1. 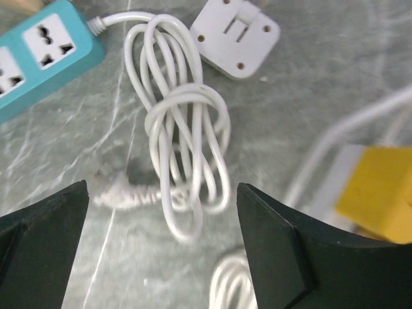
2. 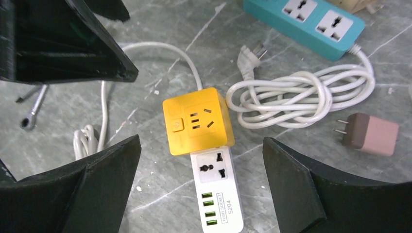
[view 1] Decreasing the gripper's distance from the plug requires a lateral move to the left.
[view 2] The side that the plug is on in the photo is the right.
